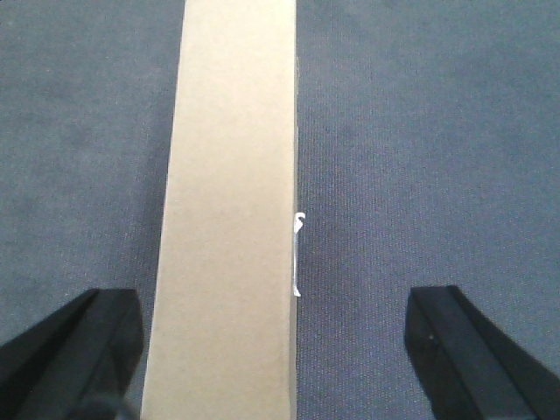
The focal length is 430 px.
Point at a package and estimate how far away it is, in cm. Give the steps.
Location: (229, 220)
Edge pixels: (164, 209), (293, 210)
Apparent size = √((293 − 164)² + (210 − 209)²) = 129 px
Real size ≈ 5.3 cm
Distance = focal length × real size ÷ apparent size = 430 × 5.3 ÷ 129 = 17.7 cm
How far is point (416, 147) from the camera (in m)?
0.352
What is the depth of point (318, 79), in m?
0.371
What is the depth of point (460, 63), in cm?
37.6
